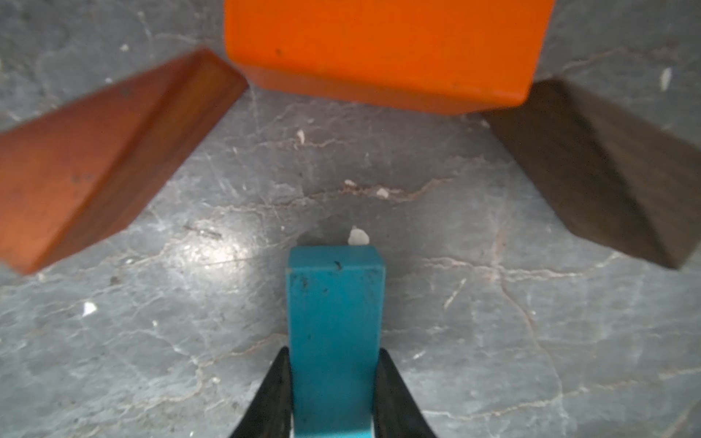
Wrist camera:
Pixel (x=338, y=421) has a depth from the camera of 85 mm.
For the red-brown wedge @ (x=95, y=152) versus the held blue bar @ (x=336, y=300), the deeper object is the held blue bar.
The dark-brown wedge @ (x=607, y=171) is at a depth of 59 mm.
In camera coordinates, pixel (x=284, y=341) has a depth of 97 mm.
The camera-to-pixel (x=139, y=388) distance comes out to 99 mm.
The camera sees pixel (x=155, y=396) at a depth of 100 mm.
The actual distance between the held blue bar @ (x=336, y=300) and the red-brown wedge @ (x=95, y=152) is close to 65 mm.
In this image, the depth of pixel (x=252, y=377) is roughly 101 mm.
